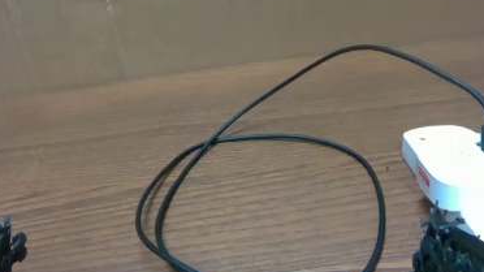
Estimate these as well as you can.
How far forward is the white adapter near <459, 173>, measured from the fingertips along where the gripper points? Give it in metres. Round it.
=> Approx. 0.17 m
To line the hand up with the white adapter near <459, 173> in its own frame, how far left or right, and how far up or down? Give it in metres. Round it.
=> Right by 0.16 m / down by 0.10 m
